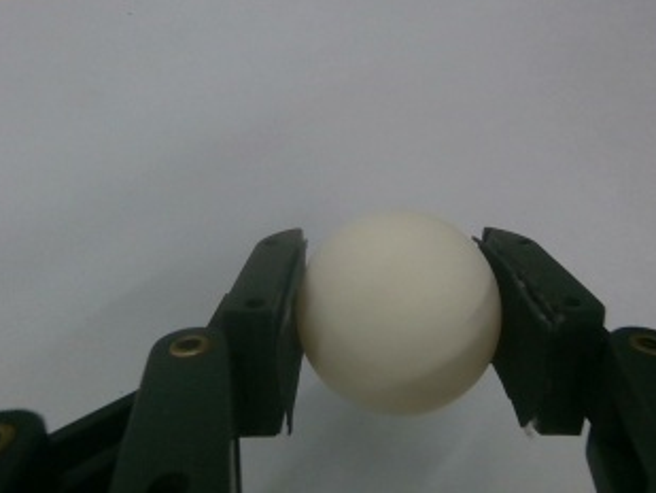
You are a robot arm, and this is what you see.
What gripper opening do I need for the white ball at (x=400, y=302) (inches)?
1.4 inches.
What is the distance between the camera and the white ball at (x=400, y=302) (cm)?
6.9 centimetres.
